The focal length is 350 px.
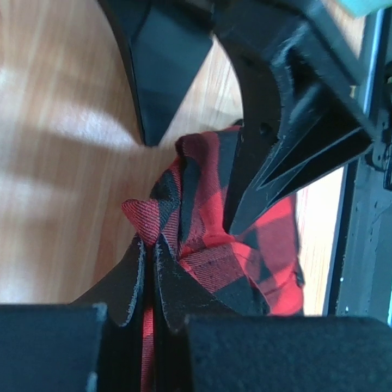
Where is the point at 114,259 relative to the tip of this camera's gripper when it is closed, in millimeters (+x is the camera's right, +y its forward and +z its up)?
(-34, 79, -21)

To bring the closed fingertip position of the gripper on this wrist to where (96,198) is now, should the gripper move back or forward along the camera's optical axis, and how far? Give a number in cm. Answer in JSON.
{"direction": "forward", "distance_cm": 7.0}

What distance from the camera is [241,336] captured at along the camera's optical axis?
3.2 cm

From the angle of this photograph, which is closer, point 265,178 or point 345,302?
point 265,178

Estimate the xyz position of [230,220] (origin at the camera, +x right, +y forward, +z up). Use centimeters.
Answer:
(1.6, 17.9, -1.2)

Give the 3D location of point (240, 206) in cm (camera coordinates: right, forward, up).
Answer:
(2.0, 17.0, -0.5)

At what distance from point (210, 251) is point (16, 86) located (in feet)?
0.462

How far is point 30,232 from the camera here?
0.191 m

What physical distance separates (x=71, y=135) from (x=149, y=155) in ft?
0.185

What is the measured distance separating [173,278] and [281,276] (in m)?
0.192

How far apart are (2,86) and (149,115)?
0.282 ft

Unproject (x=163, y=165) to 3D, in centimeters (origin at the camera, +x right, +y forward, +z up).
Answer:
(-2.4, 25.1, 2.2)

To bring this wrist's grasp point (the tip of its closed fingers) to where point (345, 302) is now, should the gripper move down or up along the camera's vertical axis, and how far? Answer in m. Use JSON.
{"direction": "down", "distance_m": 0.099}

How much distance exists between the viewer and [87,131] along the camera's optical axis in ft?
0.698

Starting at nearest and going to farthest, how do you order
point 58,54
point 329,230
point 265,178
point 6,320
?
1. point 6,320
2. point 265,178
3. point 58,54
4. point 329,230

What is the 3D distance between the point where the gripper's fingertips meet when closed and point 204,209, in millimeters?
53

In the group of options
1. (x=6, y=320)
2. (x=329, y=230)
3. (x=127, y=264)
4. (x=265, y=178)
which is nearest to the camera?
(x=6, y=320)

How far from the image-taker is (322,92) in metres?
0.137

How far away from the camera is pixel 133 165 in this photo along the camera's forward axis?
0.235 metres

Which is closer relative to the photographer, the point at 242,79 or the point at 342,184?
the point at 242,79

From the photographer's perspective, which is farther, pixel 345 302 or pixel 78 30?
pixel 345 302

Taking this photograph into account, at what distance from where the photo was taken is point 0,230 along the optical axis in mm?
181

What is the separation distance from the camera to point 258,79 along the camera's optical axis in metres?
0.116

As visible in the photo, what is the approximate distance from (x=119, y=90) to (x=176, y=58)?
43 millimetres

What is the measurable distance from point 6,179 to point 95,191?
54mm

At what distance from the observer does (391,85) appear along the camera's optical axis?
1.421 feet

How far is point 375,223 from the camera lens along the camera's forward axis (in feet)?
1.478
